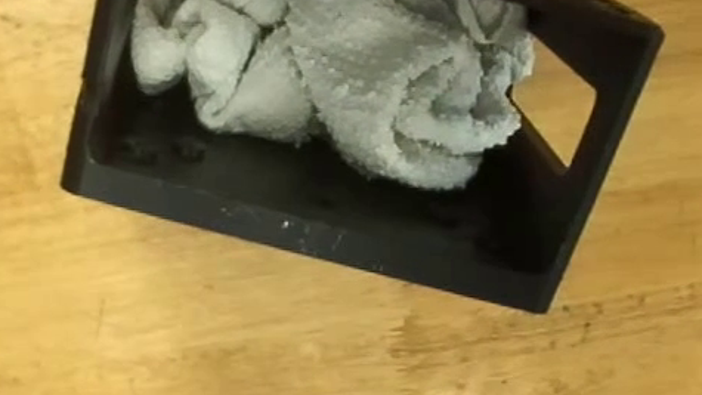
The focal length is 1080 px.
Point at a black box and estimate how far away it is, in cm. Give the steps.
Position in the image: (473, 241)
Edges: (95, 15), (613, 155)
Apparent size = sqrt((613 - 95)**2 + (155 - 15)**2) = 537 px
Physical size ~ 13.4 cm
Distance from the camera = focal length * physical size / apparent size = 1080 * 13.4 / 537 = 26.9 cm
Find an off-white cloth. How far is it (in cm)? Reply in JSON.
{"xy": [330, 46], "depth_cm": 31.3}
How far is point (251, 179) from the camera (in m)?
0.29
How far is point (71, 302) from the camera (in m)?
0.44
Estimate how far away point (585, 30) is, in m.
0.30
